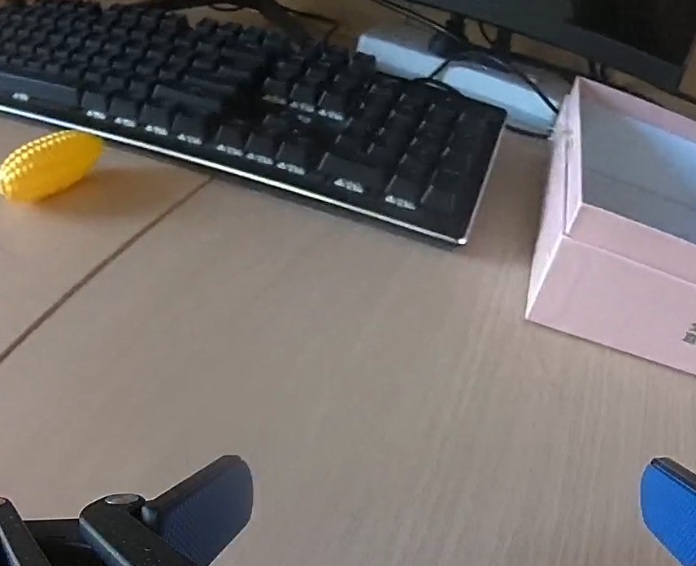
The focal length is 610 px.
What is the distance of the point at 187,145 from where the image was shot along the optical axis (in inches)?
13.03

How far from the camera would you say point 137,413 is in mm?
212

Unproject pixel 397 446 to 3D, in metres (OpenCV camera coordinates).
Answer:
(0.017, 0.060, 0.217)

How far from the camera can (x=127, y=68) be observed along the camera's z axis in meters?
0.358

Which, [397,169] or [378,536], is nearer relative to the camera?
[378,536]

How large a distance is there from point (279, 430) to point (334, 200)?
5.51 inches

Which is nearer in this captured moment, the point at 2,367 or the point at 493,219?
the point at 2,367

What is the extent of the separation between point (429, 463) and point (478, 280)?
11.4cm

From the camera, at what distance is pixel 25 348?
0.224 metres

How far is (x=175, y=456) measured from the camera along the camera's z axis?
0.201m

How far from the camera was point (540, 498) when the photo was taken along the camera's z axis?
205 mm

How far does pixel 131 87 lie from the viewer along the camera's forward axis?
0.346 meters

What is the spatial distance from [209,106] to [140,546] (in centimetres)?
29.7

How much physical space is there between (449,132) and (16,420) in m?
0.269

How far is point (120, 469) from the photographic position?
0.193m

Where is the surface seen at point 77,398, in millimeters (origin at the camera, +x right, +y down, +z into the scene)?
(-104, 42, 211)

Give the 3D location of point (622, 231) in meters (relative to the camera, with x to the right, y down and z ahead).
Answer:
(0.116, -0.023, 0.239)

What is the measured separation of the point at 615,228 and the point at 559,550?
0.444 ft

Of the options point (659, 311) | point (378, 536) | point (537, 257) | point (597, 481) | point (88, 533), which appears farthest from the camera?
point (537, 257)

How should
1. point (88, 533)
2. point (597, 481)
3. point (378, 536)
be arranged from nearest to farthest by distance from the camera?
1. point (88, 533)
2. point (378, 536)
3. point (597, 481)

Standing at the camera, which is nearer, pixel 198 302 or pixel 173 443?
pixel 173 443

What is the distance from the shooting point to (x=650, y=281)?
0.246 m

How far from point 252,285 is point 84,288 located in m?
0.078
